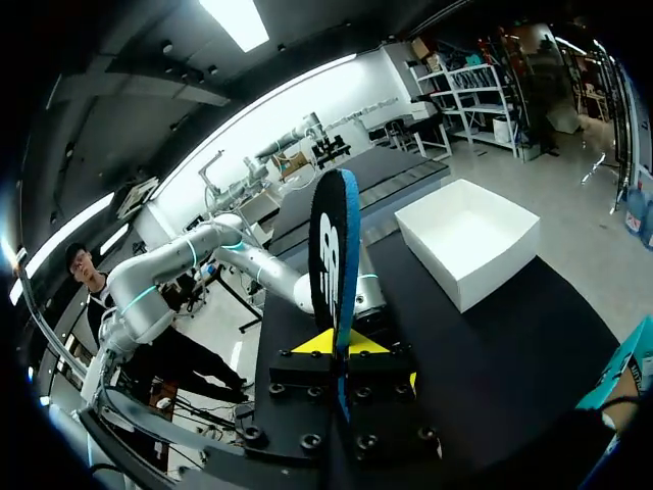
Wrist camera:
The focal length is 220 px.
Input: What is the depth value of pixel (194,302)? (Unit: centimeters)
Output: 346.0
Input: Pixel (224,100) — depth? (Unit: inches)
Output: 121.0
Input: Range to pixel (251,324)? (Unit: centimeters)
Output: 209.0
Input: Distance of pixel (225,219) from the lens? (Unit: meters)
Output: 0.618
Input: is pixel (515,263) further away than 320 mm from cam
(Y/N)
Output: Y.
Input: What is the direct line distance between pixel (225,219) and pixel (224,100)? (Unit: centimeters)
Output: 433.5
